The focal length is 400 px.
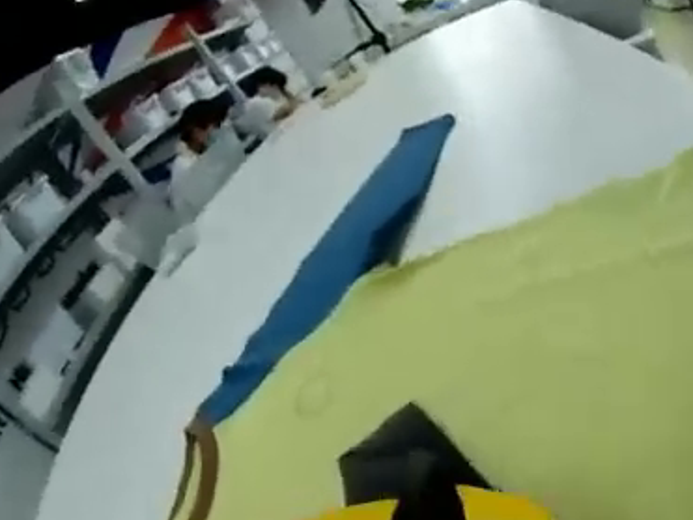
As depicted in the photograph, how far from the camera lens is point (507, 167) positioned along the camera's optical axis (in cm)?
31.0

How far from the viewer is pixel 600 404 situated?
0.127m

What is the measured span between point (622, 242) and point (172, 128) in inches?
138.87

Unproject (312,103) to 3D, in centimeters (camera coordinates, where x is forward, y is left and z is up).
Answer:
(166.4, 16.7, 68.8)

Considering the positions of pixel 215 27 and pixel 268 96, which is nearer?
pixel 268 96

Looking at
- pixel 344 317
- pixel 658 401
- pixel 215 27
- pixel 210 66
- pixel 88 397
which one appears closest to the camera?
pixel 658 401

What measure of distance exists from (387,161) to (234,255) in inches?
11.10

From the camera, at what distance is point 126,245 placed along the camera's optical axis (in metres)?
1.796

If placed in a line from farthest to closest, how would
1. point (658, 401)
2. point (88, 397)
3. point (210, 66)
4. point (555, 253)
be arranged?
point (210, 66) > point (88, 397) > point (555, 253) > point (658, 401)

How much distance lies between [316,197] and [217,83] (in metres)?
3.299

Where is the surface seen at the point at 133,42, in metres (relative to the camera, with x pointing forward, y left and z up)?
(3.196, 2.263, 2.257)

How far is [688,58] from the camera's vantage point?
159.0 cm

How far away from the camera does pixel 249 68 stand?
3.563m

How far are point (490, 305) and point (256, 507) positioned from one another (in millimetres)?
183

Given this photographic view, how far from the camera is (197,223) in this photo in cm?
114.1

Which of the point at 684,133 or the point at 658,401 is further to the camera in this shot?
the point at 684,133

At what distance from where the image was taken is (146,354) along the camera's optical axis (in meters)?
0.574

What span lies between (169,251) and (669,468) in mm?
1008

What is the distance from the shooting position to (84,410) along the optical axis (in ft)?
2.126

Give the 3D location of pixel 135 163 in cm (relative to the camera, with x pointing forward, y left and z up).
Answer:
(284.1, 173.1, 81.2)

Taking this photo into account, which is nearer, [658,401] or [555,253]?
[658,401]

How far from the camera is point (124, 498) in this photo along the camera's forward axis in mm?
315

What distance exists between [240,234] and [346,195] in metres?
0.268
